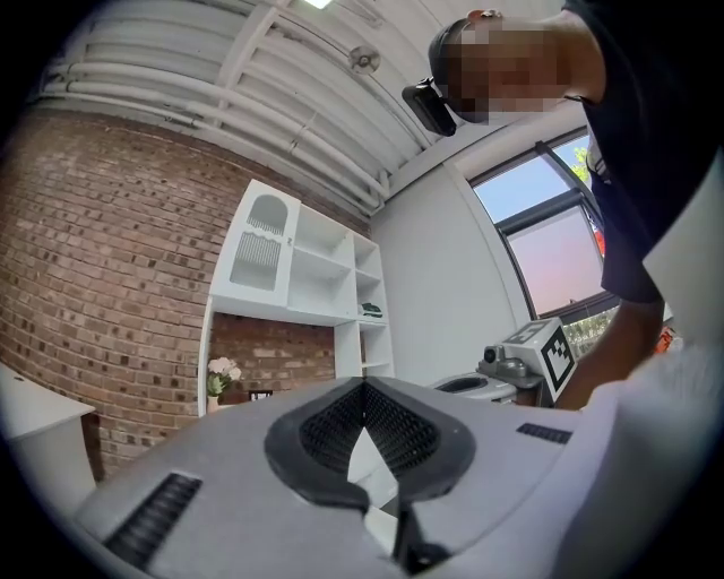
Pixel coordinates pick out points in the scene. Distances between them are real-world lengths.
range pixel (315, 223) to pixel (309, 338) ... 80 cm
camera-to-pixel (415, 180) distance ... 173 cm
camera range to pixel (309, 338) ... 109 cm
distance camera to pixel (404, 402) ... 7 cm
